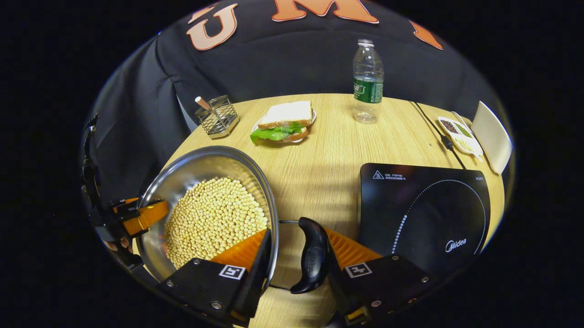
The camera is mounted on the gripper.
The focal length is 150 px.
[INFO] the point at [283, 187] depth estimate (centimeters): 23.3
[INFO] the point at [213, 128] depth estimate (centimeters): 37.3
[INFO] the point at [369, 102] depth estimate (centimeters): 23.9
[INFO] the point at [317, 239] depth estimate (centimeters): 10.2
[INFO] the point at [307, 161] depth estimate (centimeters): 25.9
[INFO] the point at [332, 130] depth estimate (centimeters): 30.4
